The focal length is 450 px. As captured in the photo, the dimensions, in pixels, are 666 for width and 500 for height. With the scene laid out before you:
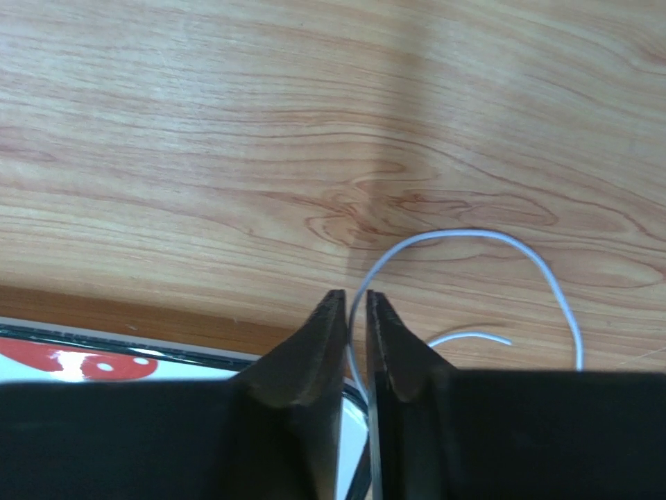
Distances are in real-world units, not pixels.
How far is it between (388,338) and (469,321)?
0.279 ft

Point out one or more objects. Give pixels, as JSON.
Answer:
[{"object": "thin white cable", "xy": [469, 233]}]

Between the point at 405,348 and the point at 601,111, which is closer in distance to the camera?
the point at 405,348

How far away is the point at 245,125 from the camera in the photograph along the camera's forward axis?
131 millimetres

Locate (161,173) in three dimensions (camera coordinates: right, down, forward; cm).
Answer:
(-5.3, -2.4, 14.1)

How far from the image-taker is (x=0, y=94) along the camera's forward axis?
130 millimetres

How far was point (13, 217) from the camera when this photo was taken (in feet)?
0.50

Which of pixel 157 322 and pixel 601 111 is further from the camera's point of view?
pixel 157 322

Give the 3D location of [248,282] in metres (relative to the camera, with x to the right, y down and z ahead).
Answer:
(-0.030, 0.012, 0.164)

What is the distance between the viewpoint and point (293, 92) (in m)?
0.13

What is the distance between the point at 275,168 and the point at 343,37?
1.69 inches

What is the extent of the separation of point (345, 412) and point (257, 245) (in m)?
0.08

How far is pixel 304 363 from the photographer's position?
8.4cm

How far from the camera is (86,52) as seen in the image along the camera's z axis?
122 millimetres

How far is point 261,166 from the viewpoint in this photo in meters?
0.14

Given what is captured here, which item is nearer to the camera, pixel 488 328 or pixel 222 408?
pixel 222 408

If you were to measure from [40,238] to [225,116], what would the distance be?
82 millimetres

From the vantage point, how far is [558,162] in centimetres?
13.3
